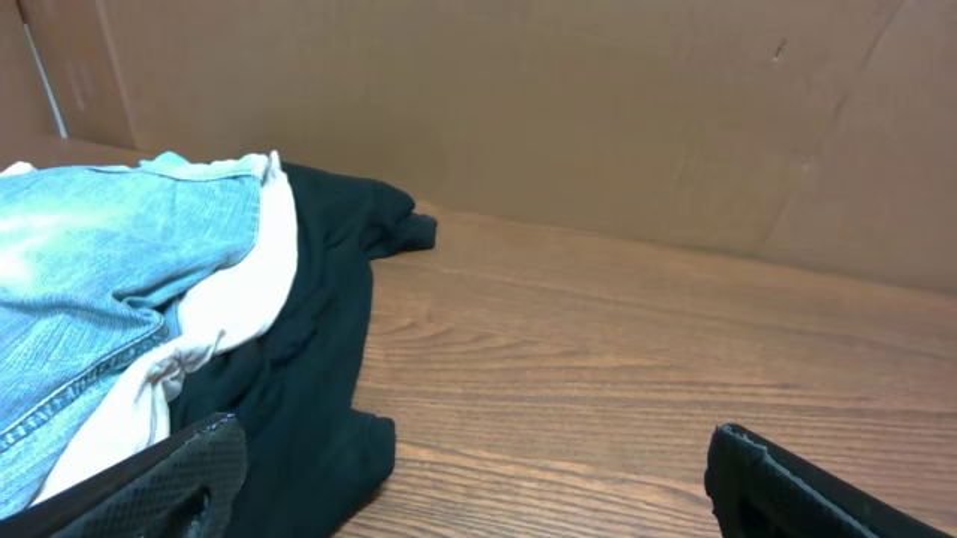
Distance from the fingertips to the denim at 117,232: 0.363m.
